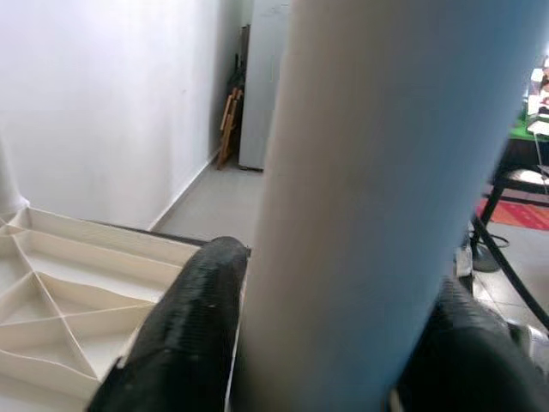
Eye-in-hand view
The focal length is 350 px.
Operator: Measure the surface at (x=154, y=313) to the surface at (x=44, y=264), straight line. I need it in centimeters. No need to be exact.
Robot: 48 centimetres
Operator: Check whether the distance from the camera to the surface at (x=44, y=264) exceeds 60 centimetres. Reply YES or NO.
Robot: NO
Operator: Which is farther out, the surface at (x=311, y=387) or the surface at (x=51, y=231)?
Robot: The surface at (x=51, y=231)
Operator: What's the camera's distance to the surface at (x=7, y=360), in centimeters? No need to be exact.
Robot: 32 centimetres
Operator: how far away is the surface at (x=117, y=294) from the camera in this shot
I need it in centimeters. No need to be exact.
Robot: 40 centimetres
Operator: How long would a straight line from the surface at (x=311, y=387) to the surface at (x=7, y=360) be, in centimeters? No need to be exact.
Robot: 38 centimetres
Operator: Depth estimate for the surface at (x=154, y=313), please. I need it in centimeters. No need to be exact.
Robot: 6 centimetres
